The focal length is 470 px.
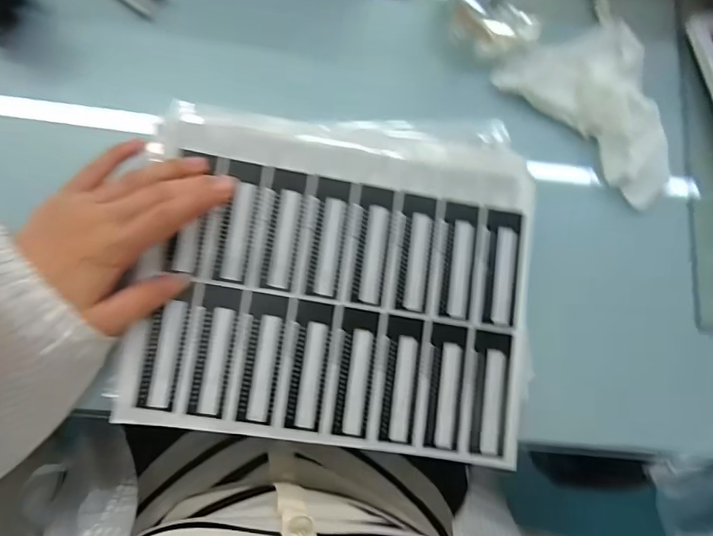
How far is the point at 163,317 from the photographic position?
0.993 ft

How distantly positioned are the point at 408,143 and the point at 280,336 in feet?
0.567

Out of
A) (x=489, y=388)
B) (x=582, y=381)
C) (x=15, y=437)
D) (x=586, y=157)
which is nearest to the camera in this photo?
(x=15, y=437)

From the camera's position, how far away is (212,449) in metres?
0.400

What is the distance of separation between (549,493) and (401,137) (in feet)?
1.901

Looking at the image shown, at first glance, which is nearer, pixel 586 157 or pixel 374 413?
pixel 374 413

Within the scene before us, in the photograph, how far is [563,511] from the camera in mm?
671

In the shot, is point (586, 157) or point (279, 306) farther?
point (586, 157)

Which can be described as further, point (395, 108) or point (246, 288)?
point (395, 108)

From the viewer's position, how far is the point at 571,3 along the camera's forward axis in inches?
17.08

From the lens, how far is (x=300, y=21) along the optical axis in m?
0.461

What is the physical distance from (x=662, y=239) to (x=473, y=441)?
0.243 metres

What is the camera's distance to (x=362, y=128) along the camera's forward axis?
0.360 m

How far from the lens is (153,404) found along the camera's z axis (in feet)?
0.956

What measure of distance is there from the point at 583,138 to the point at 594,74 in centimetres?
4.7

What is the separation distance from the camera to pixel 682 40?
443 mm

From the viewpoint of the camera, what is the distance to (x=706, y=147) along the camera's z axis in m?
0.434

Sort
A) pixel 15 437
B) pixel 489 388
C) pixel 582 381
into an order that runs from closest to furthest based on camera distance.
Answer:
pixel 15 437, pixel 489 388, pixel 582 381

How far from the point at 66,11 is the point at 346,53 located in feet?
0.813

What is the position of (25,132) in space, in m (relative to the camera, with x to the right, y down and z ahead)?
(-0.414, -0.169, 0.560)

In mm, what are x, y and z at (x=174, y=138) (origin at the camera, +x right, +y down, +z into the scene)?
(-126, -89, 319)

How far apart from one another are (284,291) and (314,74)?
0.268 metres

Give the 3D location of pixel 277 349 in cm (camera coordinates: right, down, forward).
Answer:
(-5.5, 5.5, 31.6)
